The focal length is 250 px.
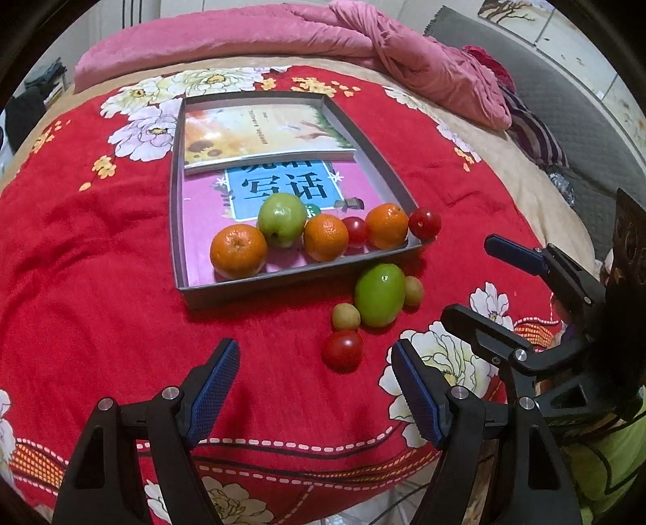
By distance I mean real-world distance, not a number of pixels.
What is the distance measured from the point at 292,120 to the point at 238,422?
1.148ft

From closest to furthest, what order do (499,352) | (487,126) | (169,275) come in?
(499,352), (169,275), (487,126)

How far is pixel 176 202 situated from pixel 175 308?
0.09m

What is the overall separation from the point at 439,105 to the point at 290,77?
0.49 meters

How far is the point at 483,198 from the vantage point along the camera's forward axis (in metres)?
0.33

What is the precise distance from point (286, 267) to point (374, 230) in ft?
0.27

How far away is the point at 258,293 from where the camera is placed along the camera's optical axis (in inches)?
7.17

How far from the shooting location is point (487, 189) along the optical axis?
1.122 ft

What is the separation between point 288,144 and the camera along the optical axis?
0.852ft

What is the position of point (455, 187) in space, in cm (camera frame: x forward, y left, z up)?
(32.3, -21.1, 13.7)

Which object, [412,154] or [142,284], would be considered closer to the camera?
[142,284]

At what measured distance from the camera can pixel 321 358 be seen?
179 mm

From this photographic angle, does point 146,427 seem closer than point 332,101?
Yes

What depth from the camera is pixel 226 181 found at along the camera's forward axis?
0.23 meters

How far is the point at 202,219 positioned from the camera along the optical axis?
0.20 meters

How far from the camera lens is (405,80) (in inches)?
20.73

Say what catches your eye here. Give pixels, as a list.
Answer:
- tray (179, 242)

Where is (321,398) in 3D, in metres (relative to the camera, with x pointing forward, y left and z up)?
(0.166, -0.003, -0.088)
